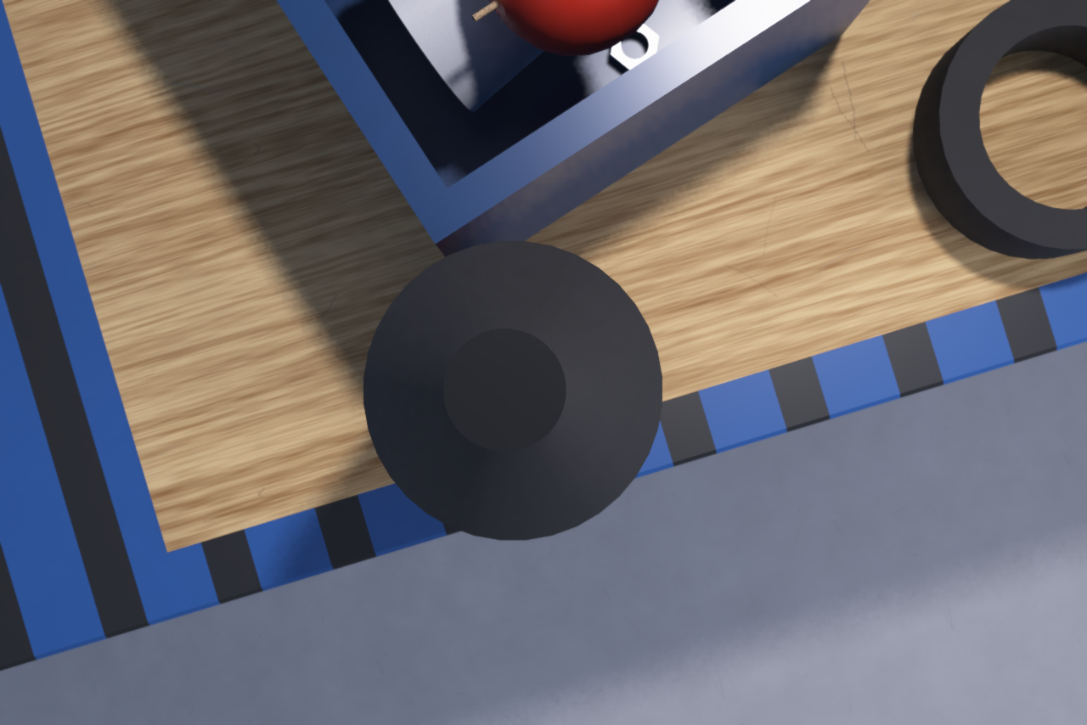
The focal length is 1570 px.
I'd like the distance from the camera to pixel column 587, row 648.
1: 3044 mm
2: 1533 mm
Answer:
2
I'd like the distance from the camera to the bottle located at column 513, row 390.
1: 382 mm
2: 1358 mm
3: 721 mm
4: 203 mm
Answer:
1
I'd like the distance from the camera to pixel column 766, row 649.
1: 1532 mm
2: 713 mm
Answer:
1
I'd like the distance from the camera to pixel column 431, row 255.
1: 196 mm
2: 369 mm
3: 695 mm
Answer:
3
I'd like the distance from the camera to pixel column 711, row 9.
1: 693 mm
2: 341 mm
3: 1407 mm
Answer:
1
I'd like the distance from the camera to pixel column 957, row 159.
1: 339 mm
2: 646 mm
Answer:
2
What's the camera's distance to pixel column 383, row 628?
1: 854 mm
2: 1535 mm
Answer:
2
